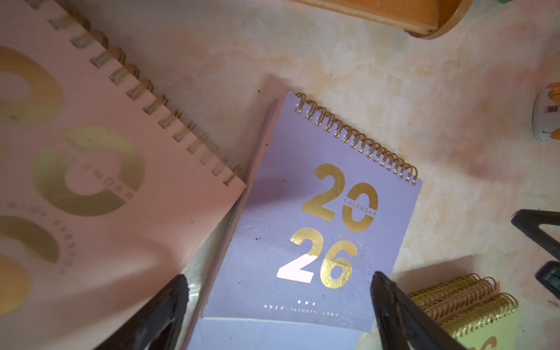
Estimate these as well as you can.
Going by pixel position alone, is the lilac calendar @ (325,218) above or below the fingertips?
above
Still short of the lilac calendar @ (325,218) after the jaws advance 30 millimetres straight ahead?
yes
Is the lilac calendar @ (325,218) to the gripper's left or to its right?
right
